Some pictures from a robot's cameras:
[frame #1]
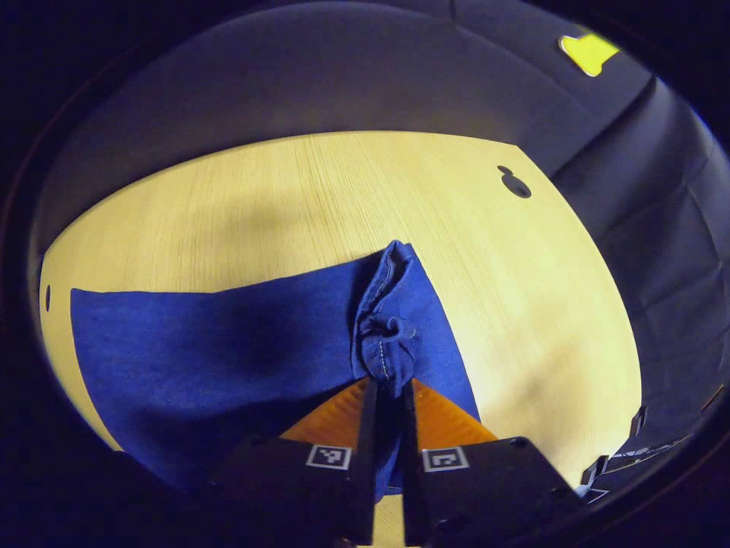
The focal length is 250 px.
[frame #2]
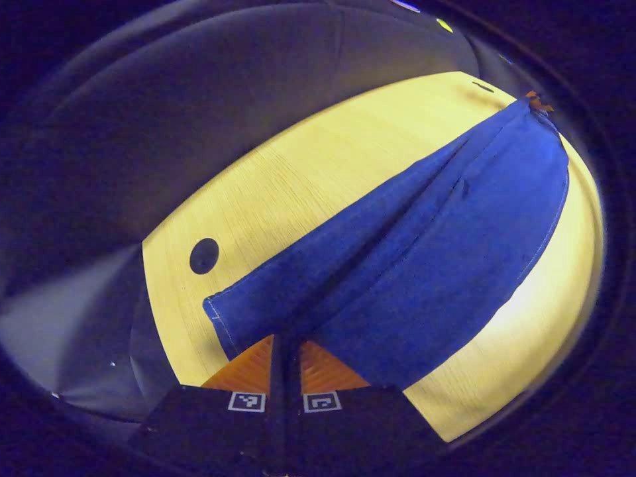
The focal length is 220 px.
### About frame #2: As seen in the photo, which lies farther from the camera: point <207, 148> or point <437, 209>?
Point <207, 148> lies farther out.

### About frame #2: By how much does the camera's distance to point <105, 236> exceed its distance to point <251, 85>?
Something like 1.4in.

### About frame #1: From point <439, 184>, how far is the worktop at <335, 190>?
Roughly 4.3in in a straight line.

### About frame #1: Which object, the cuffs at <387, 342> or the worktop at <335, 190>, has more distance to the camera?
The more distant is the worktop.

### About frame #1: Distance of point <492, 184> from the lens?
The camera is 9.9in from point <492, 184>.

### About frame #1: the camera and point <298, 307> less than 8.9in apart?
Yes.

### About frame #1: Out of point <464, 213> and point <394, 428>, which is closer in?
That's point <394, 428>.

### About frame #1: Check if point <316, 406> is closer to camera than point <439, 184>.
Yes.

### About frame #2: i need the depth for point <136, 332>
The depth is 11.7in.

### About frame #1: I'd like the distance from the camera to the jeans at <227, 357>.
Its depth is about 4.8in.

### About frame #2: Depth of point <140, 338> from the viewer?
Somewhere near 11.5in.

